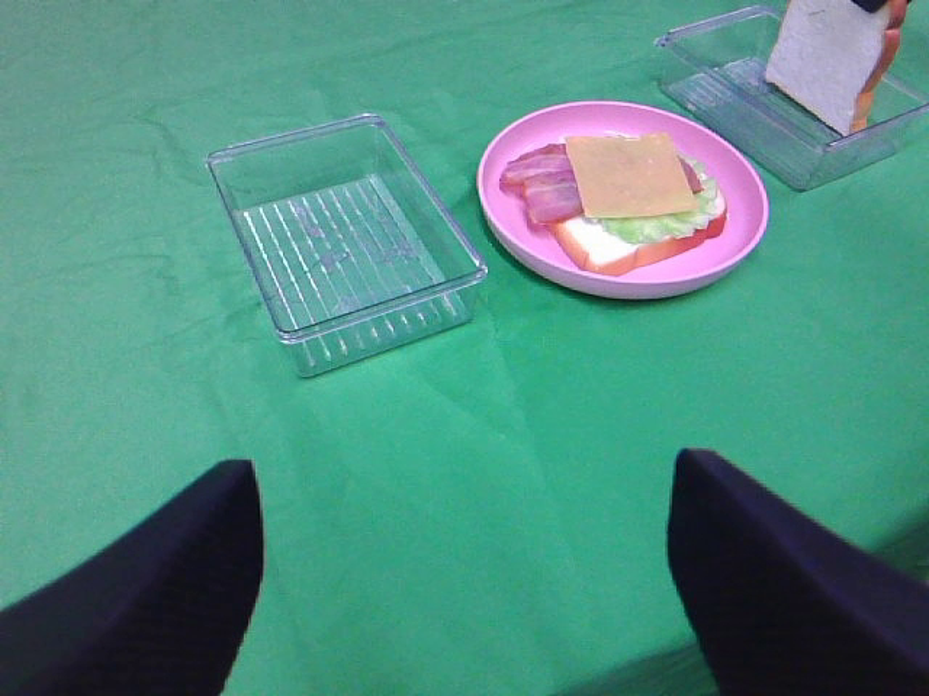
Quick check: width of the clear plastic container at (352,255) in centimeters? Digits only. 13.9
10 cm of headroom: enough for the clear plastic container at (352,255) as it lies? yes
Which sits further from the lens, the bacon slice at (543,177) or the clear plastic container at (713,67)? clear plastic container
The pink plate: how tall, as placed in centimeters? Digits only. 3.1
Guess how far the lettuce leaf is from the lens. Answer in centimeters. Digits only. 50.4
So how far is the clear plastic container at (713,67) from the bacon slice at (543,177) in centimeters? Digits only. 28.4
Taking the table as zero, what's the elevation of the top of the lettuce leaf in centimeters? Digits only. 2.8
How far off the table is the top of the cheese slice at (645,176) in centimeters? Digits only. 3.6
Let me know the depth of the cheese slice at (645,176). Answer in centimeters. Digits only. 53.1
